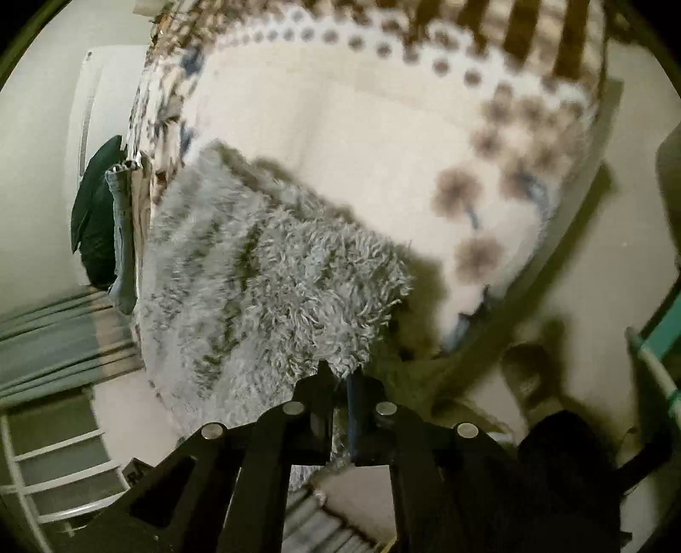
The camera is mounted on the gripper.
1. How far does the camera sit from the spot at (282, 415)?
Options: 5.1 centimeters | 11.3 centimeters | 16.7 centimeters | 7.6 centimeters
7.6 centimeters
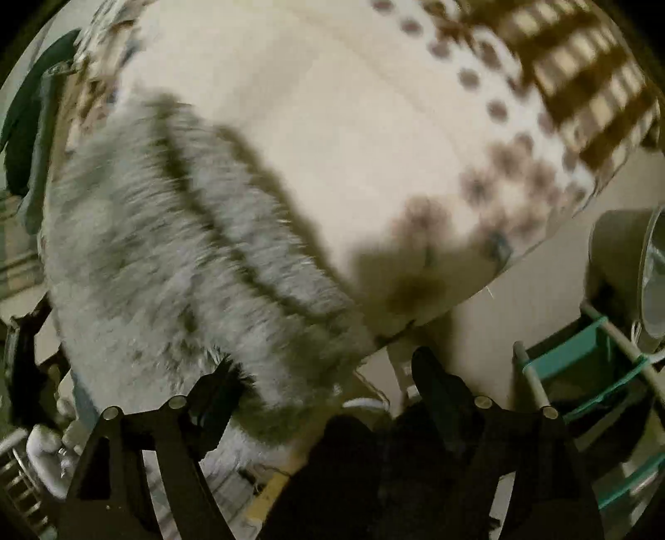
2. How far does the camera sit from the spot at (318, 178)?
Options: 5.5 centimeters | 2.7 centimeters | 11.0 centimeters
11.0 centimeters
